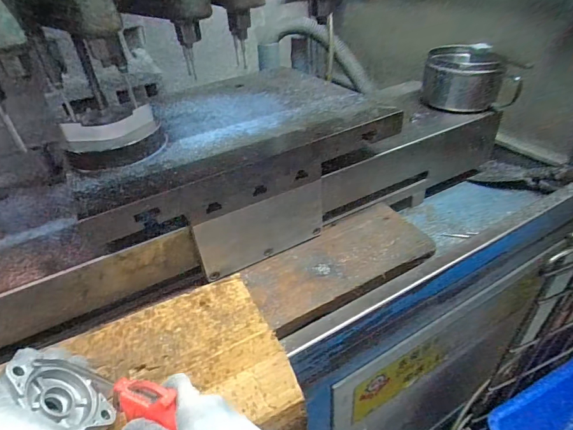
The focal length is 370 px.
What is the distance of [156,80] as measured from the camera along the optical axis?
2.567 ft

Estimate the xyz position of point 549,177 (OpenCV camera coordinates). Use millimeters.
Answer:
(475, -68, 664)

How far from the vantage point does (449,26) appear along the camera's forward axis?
761mm

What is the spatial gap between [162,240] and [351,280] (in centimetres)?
24.2

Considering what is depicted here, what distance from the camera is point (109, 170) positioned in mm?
419

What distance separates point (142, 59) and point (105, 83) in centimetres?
9.2

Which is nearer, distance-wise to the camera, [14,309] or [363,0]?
[14,309]

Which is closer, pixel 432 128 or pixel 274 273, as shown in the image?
pixel 274 273

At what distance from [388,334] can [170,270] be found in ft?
0.975

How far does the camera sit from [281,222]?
0.498 metres

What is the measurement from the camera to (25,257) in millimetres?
414

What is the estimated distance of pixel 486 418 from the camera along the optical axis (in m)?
0.578

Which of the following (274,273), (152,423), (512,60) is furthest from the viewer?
(512,60)

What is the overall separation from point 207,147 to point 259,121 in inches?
3.64

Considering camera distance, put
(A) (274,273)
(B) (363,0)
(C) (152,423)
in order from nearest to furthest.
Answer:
1. (C) (152,423)
2. (A) (274,273)
3. (B) (363,0)

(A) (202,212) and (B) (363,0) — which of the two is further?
(B) (363,0)

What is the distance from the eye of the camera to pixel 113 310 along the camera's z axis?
0.454 m

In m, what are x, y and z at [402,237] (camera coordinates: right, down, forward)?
(0.171, 0.033, 0.544)

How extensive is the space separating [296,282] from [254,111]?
0.254 m

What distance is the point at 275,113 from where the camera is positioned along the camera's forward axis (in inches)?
20.83

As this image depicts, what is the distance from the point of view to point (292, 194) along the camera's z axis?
48.1 centimetres

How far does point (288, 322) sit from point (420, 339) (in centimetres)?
25.1

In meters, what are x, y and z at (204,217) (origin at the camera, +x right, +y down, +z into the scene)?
(-0.095, 0.003, 0.423)
